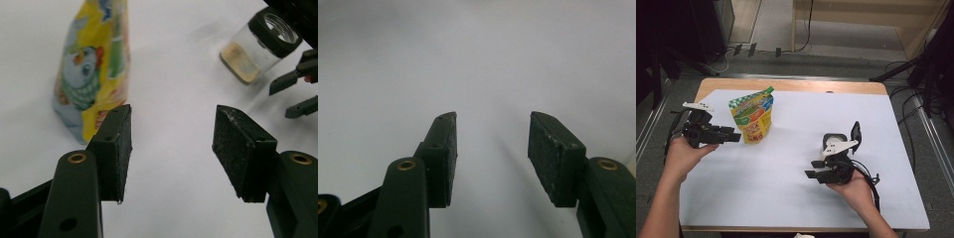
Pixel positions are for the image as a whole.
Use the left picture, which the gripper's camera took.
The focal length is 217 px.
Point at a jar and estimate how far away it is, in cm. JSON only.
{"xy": [260, 46], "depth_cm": 29.8}
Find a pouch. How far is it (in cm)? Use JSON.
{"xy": [92, 69], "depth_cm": 16.3}
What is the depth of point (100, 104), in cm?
17.7
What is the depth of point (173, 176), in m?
0.23
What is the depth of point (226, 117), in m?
0.09
